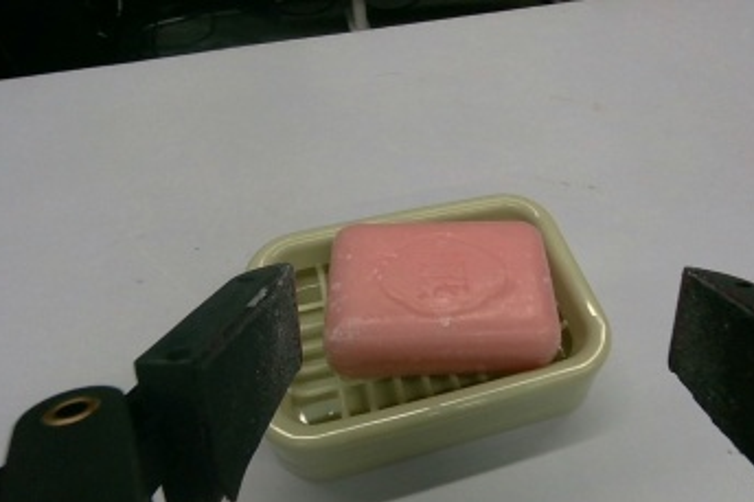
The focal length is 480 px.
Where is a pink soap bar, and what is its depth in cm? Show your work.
Location: (439, 307)
Endpoints: (328, 301), (554, 295)
Size in pixels = sqrt((554 - 328)^2 + (301 - 295)^2) = 226 px
Physical size: about 7.5 cm
Distance from the camera = focal length * physical size / size in pixels = 480 * 7.5 / 226 = 15.9 cm
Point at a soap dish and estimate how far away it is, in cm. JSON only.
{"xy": [351, 424], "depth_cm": 14.4}
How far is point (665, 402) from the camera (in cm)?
18.2
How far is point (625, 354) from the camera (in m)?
0.194
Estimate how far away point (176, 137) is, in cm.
26.0
